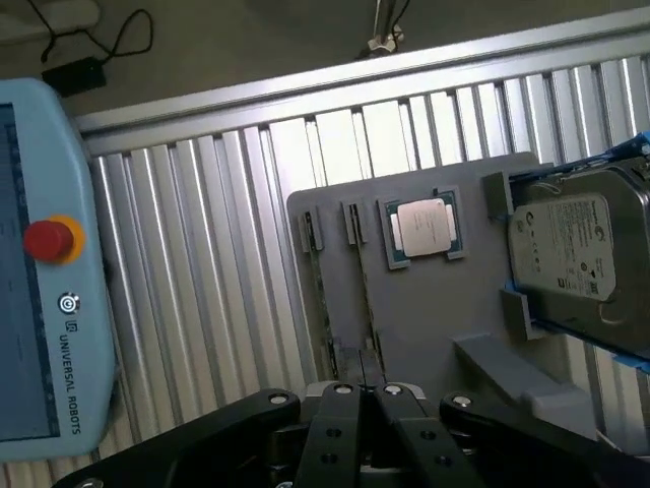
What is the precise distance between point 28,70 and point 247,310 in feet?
4.374

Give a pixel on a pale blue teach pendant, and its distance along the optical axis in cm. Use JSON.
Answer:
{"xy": [46, 305], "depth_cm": 30.5}

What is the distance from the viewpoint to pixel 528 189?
27.7 centimetres

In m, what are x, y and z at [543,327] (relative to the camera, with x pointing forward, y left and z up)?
(0.292, -0.162, -0.058)

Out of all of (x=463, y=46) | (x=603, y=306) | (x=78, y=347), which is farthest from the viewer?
(x=463, y=46)

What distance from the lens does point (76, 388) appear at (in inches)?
12.14

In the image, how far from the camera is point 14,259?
0.308 m

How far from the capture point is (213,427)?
0.090 m

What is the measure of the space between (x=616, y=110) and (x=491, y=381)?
0.255 meters

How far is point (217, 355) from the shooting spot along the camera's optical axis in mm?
344

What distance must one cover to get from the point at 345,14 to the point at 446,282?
3.543 ft

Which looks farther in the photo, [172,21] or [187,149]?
[172,21]

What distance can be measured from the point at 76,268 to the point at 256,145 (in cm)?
17.0

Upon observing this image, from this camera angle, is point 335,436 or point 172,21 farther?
point 172,21

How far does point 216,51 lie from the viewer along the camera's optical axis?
3.833 feet

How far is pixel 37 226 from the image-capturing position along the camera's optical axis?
283mm

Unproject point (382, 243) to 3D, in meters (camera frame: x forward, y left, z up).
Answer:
(0.328, -0.048, 0.004)

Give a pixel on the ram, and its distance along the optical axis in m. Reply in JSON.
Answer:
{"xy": [365, 289], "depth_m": 0.329}

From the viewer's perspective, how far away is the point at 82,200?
0.300 m
